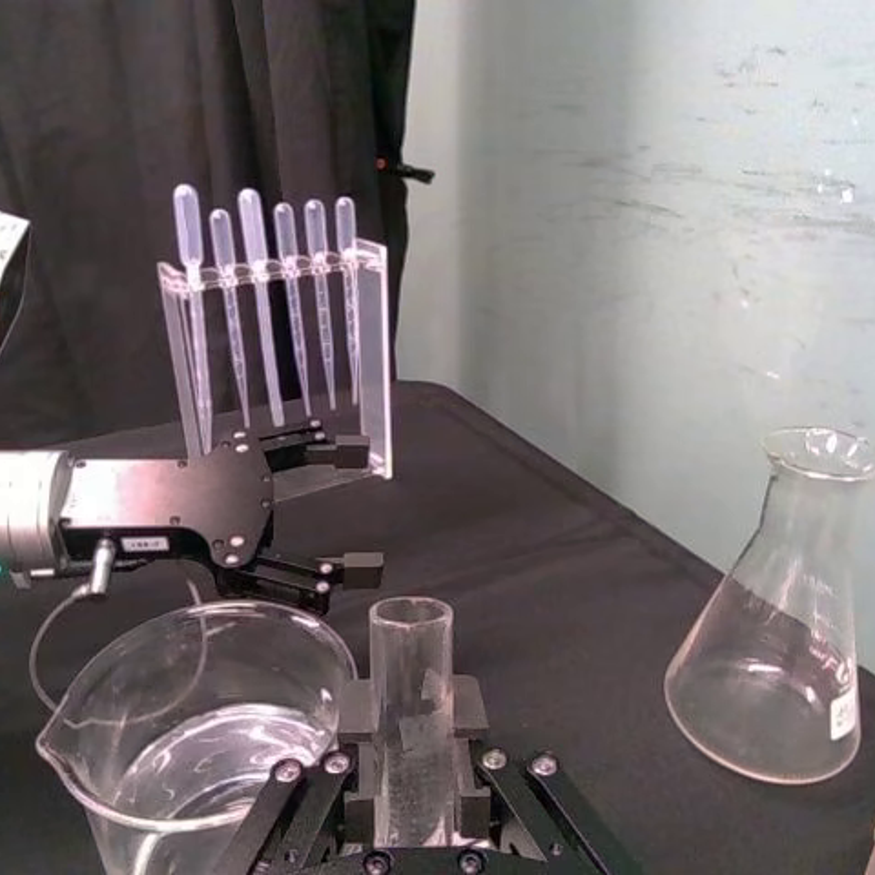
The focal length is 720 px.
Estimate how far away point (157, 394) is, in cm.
119.6
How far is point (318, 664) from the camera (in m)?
0.260
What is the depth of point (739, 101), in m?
0.687
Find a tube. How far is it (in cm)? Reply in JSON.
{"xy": [409, 702], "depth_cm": 14.8}
